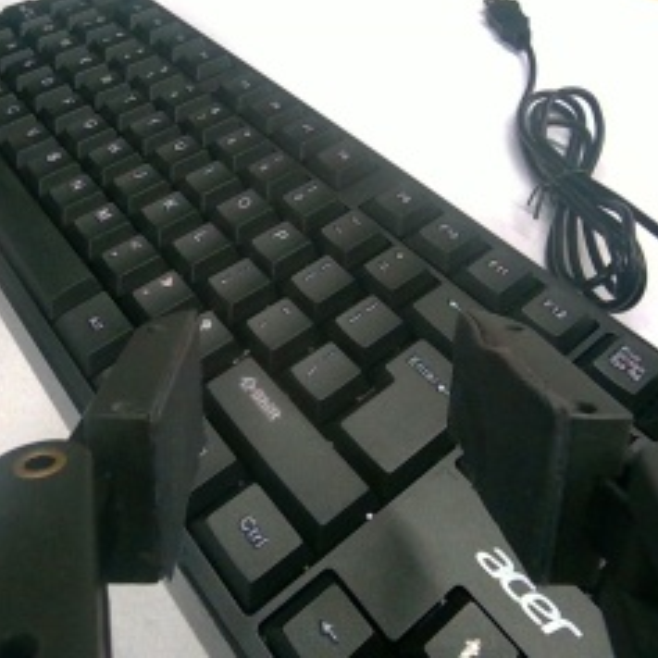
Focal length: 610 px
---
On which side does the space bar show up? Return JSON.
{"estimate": "left"}
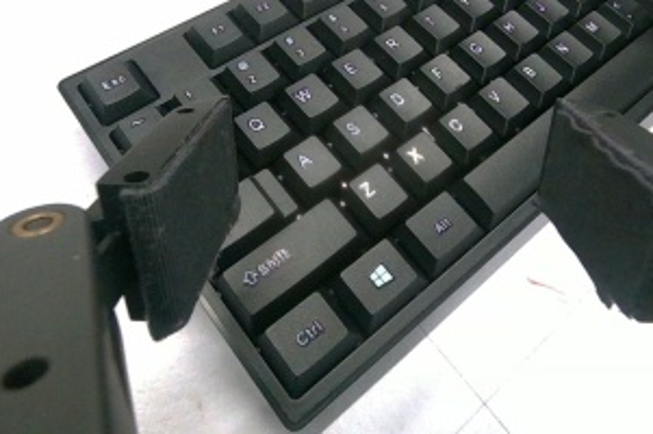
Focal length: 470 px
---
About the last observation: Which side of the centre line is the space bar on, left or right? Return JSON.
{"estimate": "right"}
